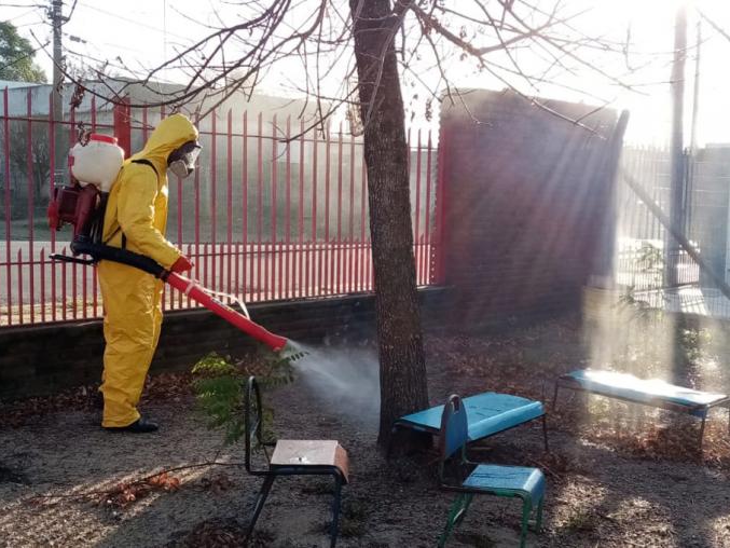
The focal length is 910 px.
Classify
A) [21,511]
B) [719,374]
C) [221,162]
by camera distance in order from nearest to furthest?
1. [21,511]
2. [719,374]
3. [221,162]

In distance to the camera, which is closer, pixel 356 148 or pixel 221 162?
pixel 356 148

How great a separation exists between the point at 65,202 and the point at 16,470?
174cm

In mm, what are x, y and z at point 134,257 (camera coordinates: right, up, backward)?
(-1501, 109, -6028)

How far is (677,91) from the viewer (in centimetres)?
1086

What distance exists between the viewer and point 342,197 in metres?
9.03

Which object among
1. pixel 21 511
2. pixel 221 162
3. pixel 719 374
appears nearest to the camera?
pixel 21 511

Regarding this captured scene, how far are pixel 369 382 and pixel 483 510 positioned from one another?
3338mm

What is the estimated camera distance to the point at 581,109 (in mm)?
11242

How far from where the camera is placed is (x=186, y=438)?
6.11 meters

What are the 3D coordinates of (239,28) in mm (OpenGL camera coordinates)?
(-734, 1442, -5414)

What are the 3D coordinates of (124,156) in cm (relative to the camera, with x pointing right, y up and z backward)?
(-178, 87, -684)

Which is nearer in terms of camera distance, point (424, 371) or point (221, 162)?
point (424, 371)

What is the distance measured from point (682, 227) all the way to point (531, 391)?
479cm

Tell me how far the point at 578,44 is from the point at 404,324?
1911 millimetres

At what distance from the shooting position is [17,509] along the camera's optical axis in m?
4.77

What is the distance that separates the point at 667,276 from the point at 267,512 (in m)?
8.40

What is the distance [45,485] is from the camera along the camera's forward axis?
5164mm

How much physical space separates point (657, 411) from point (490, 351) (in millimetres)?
2664

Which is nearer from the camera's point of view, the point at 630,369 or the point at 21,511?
the point at 21,511

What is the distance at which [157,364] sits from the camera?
7565 mm

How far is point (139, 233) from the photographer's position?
19.4 feet

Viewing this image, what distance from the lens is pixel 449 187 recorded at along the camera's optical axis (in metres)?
9.88
